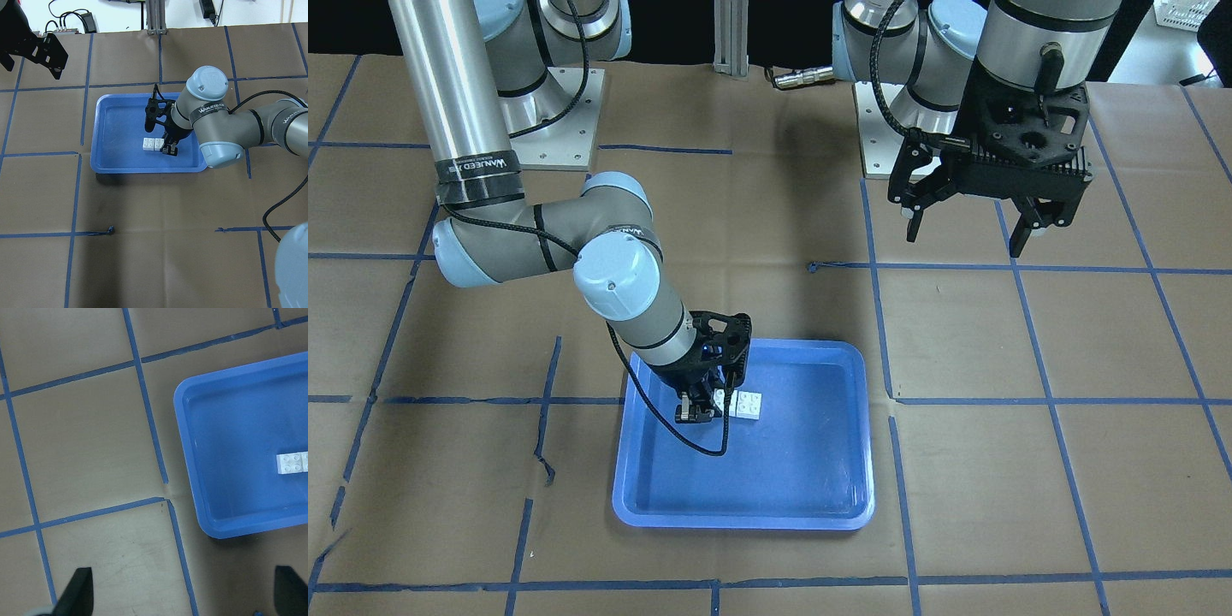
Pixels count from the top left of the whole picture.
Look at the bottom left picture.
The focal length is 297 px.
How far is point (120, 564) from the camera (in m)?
0.520
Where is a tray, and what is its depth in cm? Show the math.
Pixel: (186, 436)
Opposite edges: (267, 360), (300, 524)
Size in the image = √((300 − 267)² + (524 − 360)²) = 167 px
Real size ≈ 26.9 cm
Distance from the camera = focal length × real size / size in the image = 297 × 26.9 / 167 = 47.8 cm
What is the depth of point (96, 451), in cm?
52.3
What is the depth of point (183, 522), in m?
0.513
